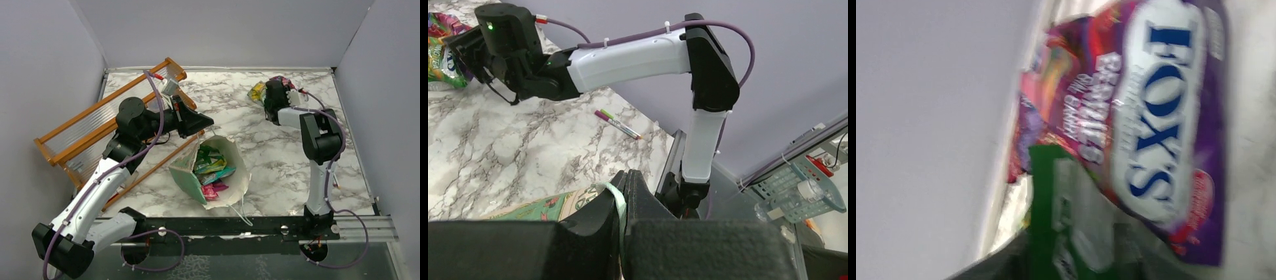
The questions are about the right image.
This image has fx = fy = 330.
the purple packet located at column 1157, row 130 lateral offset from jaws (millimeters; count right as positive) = +34
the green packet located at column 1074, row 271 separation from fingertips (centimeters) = 4.0
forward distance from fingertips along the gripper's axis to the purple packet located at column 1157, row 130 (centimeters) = 2.4
